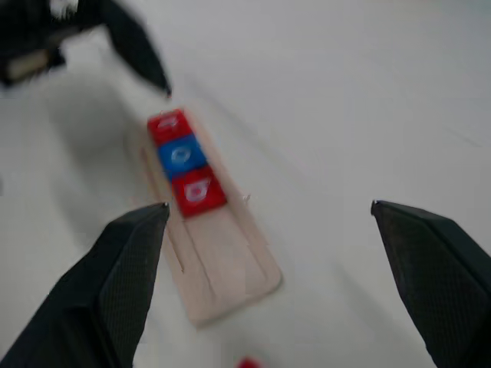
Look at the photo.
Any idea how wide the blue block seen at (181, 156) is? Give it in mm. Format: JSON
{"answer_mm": 31}
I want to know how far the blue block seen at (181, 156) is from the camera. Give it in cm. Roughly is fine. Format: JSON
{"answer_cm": 23}
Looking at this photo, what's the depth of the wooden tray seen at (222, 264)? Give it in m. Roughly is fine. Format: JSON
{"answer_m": 0.20}
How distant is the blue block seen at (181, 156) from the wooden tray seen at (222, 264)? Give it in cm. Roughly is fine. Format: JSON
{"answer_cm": 9}
